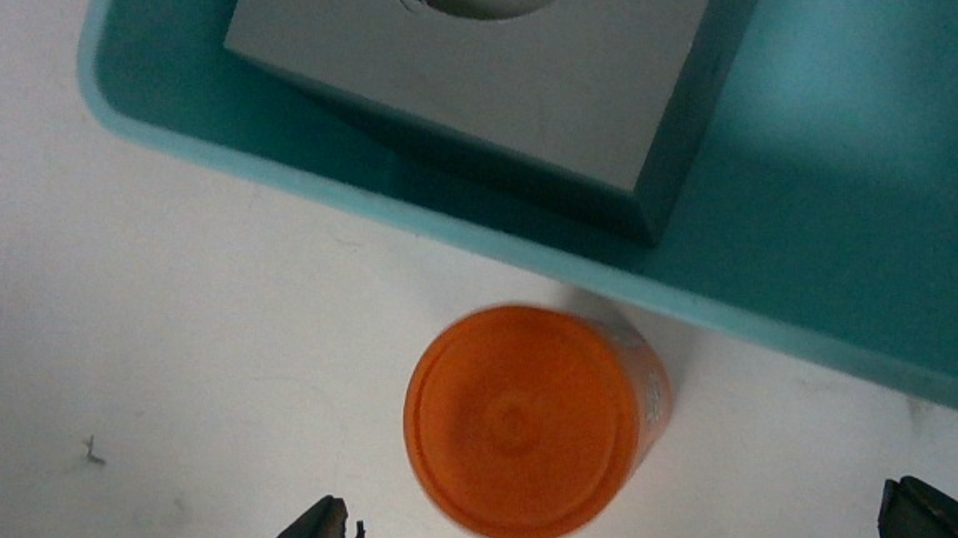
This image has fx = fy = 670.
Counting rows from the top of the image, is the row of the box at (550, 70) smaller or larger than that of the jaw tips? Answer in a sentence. The row number is smaller for the box at (550, 70).
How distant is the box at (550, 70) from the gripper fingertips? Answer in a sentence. The gap between the jaw tips and the box at (550, 70) is about 3 in.
